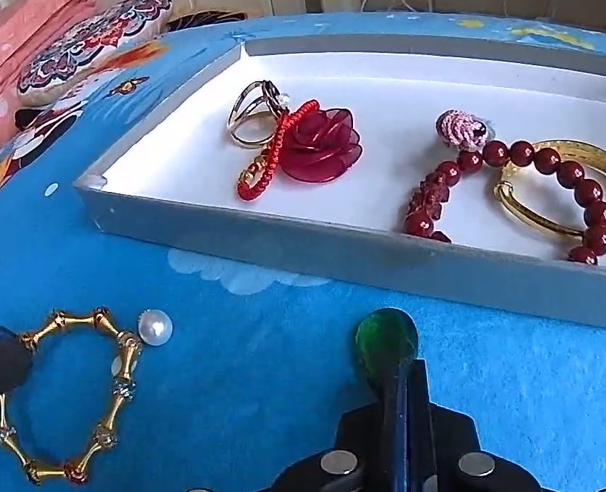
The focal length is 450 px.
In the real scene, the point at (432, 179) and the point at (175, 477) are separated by 153mm, point to point.
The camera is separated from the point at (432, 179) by 181mm.
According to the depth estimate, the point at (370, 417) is 96mm from the camera.
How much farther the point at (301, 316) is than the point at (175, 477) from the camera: 33mm.
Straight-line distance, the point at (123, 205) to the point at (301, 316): 101mm.
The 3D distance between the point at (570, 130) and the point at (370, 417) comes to 193mm.
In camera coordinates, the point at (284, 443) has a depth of 132mm.
